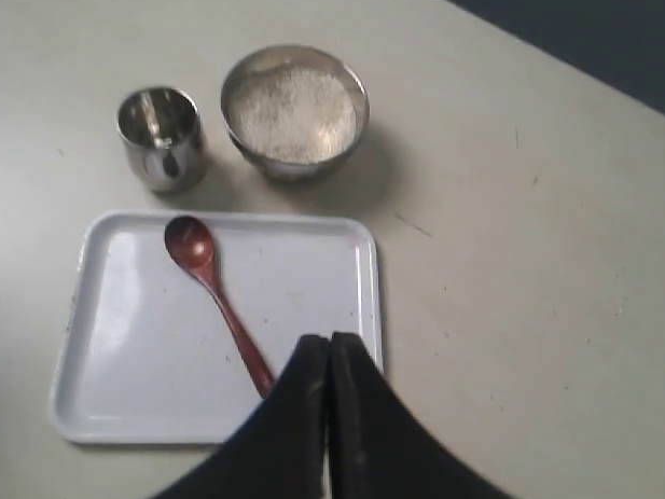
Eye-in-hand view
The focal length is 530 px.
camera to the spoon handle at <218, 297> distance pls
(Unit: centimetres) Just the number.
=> 46.2
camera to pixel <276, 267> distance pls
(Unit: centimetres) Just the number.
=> 48.5
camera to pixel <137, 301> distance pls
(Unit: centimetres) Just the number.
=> 46.0
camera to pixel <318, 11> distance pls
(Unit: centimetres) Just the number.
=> 62.6
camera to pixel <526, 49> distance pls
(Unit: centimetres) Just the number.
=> 64.0
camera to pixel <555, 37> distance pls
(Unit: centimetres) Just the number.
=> 62.9
